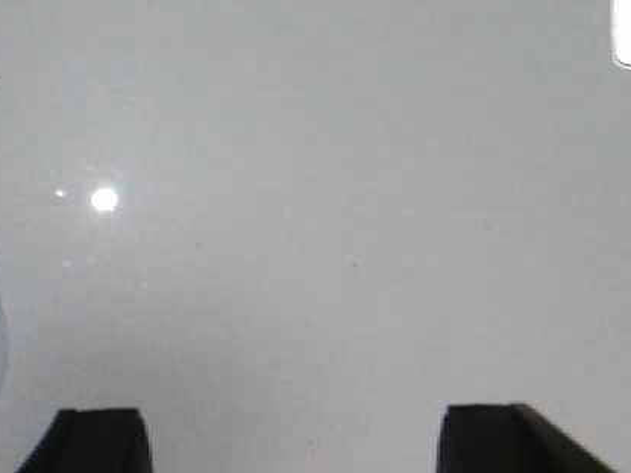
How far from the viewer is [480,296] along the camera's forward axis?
467mm

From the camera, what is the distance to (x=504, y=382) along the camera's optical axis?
44.4 cm

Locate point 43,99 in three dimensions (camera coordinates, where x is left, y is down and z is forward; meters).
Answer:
(0.182, -0.092, 0.495)

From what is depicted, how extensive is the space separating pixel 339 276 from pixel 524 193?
0.467ft

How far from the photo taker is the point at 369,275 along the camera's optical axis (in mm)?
465

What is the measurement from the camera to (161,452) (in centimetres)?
39.9

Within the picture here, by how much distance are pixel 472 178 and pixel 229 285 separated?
0.181 metres

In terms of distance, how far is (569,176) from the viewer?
1.701 ft

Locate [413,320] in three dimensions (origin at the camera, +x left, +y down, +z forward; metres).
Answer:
(-0.059, 0.051, 0.454)

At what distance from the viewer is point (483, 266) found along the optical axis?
18.82 inches

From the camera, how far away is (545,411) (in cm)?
43.9

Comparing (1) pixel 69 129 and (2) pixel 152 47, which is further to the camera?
(2) pixel 152 47

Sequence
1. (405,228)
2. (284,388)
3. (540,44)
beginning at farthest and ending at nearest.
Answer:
1. (540,44)
2. (405,228)
3. (284,388)

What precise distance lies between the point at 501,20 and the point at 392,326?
268 millimetres

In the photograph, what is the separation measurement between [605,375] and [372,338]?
140 millimetres

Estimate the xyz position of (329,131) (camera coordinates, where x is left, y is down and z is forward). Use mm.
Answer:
(-10, -72, 512)

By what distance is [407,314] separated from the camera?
17.94 inches

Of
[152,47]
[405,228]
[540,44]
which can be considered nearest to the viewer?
[405,228]

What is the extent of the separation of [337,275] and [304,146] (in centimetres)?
9.6

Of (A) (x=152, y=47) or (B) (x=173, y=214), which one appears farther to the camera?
(A) (x=152, y=47)

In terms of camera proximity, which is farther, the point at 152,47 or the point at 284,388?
the point at 152,47

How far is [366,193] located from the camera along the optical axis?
492 millimetres

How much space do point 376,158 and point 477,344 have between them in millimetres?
141
